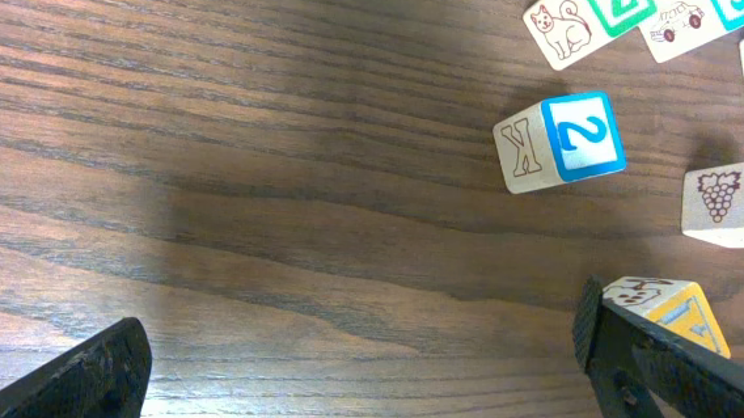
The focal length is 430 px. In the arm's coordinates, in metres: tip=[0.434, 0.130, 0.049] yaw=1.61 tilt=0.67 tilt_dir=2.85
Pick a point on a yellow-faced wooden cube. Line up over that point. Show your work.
Yellow-faced wooden cube: at (669, 312)
Where the gripper would land: (313, 323)
Error right in the image: about 0.121 m
Error up in the image: about 0.004 m
Image right, in the arm's axes = (cos(yaw), sin(yaw)) = (cos(1.61), sin(1.61)) = (-0.039, 0.999)
Image up, in the arm's axes = (-sin(yaw), cos(yaw)) = (-0.999, -0.039)
Move = error right * image right + error up * image up = 0.121 * (-0.039, 0.999) + 0.004 * (-0.999, -0.039) = (-0.009, 0.121) m
New position = tip + move = (0.434, 0.130) + (-0.009, 0.121) = (0.425, 0.251) m
Length of the move = sqrt((-0.009)^2 + 0.121^2) = 0.121 m
Lined up already (within 0.02 m)? 0.121 >= 0.02, so no
